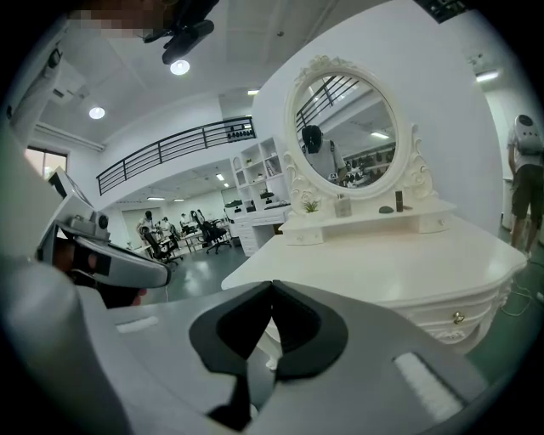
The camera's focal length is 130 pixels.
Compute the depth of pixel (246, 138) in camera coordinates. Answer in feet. 11.6 feet.
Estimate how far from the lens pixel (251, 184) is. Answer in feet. 7.4 feet.
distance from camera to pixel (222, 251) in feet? 9.8 feet.
